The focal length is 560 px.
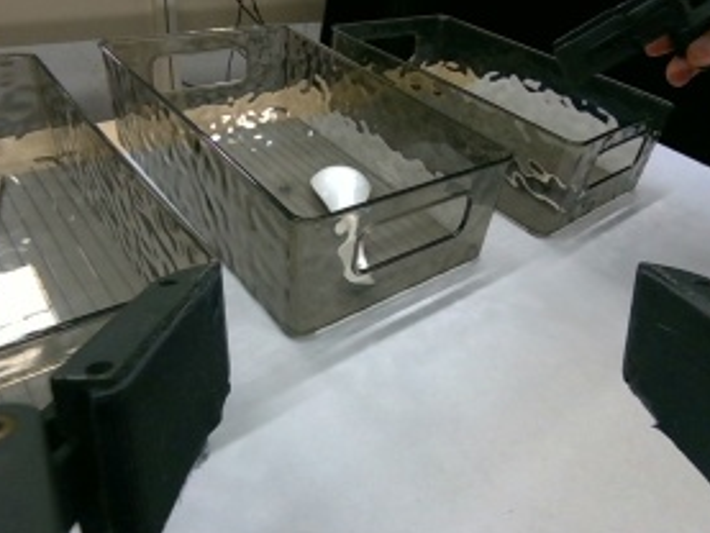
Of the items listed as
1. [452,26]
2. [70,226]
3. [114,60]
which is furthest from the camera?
[452,26]

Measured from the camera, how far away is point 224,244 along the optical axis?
0.325 m

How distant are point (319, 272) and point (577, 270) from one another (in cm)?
19.7

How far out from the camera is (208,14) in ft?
4.840

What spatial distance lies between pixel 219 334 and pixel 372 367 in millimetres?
194

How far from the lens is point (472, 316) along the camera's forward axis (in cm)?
32.5

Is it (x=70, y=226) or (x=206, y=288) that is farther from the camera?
(x=70, y=226)

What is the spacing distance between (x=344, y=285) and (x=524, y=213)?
0.176 meters

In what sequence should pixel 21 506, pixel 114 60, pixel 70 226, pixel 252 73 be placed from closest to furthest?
pixel 21 506 < pixel 70 226 < pixel 114 60 < pixel 252 73

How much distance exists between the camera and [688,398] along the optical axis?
7.7cm

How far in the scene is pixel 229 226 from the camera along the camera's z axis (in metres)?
0.309

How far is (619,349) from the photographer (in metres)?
0.315

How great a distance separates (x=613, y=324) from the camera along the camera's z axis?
13.10 inches

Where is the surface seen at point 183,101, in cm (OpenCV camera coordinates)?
(-13.7, -13.3, 45.0)

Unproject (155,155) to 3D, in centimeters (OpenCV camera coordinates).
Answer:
(-13.1, -7.4, 37.2)

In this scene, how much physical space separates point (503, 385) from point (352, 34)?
1.188 feet

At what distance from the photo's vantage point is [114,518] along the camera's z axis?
0.235 ft

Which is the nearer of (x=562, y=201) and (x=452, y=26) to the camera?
(x=562, y=201)

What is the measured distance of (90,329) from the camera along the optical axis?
190 millimetres

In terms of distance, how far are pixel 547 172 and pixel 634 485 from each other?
0.206 meters

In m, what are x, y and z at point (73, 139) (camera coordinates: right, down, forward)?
(-0.169, -0.076, 0.341)

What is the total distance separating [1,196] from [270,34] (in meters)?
0.236

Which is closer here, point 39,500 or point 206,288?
point 39,500
